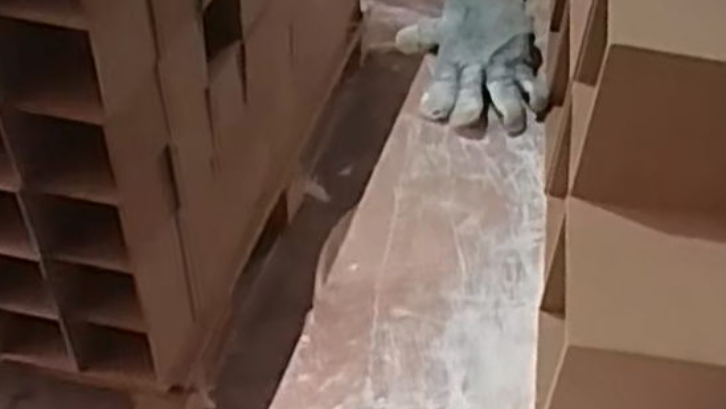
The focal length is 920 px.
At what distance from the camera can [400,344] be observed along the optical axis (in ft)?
1.935

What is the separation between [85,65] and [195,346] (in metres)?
0.525

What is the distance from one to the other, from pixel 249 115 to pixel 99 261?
32.0 centimetres

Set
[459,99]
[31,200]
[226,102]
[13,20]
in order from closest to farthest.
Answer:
[459,99] < [13,20] < [31,200] < [226,102]

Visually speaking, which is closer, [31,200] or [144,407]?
[31,200]

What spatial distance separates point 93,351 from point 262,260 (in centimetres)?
38.6

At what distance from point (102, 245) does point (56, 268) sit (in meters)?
0.083

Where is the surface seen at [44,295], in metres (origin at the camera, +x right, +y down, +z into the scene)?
(-0.377, 0.108, 1.156)

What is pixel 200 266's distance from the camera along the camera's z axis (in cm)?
129.1

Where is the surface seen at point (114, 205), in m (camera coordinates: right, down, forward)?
(-0.263, 0.000, 1.023)

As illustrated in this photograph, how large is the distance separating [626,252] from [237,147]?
2.809 ft

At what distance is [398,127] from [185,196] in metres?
0.517

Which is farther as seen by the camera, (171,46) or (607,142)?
(171,46)

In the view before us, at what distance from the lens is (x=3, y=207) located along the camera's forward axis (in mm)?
1060

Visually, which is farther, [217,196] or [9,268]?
[217,196]

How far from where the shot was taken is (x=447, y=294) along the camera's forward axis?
0.621 m

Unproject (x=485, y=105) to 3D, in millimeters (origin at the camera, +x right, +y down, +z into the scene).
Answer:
(100, -81, 744)

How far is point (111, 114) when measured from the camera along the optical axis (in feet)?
3.125

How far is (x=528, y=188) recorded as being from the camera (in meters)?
0.697

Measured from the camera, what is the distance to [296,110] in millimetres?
1472

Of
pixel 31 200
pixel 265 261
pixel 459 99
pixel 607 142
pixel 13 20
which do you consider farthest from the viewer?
pixel 265 261

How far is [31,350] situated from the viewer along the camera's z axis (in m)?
1.265

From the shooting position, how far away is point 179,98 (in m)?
1.094
